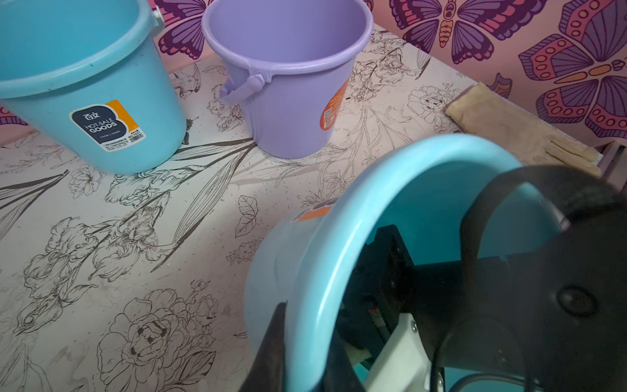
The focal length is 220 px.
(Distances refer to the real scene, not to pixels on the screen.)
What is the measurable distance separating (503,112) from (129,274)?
2.301 feet

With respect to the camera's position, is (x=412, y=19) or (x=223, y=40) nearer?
(x=223, y=40)

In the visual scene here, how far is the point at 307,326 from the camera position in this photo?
0.199 ft

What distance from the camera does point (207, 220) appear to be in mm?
335

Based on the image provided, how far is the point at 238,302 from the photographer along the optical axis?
0.928ft

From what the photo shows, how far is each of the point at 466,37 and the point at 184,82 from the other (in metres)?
0.65

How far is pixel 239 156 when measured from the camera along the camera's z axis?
39.2 centimetres

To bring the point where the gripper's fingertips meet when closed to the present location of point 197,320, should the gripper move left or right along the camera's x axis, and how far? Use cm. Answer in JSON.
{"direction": "left", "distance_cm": 13.1}

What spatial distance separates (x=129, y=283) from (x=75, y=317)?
0.07 meters

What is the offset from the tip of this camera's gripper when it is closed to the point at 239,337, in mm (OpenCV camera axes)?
(-76, 114, 170)

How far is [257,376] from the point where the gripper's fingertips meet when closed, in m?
0.04

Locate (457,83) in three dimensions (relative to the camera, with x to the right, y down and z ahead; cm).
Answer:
(35.2, -23.1, 49.7)

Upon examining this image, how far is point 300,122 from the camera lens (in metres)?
0.30

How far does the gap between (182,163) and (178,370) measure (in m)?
0.28

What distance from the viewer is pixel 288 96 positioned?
262 millimetres

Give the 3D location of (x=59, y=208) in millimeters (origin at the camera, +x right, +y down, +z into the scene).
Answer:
(-381, 24, 343)

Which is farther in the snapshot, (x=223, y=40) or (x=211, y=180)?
(x=211, y=180)

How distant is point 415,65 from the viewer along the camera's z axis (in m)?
0.52

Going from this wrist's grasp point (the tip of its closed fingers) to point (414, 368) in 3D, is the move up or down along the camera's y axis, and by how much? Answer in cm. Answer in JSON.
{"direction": "down", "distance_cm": 3.6}

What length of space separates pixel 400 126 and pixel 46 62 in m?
0.57

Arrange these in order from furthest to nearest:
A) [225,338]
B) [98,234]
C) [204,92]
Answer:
[204,92] > [98,234] > [225,338]

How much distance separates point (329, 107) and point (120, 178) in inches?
14.21

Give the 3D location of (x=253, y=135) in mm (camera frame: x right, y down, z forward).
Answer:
(-85, -93, 381)

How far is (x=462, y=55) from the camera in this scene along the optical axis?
1.735 ft

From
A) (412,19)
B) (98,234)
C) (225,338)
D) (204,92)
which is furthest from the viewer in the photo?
(412,19)

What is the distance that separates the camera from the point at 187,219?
33.5 cm

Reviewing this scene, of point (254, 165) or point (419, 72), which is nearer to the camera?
point (254, 165)
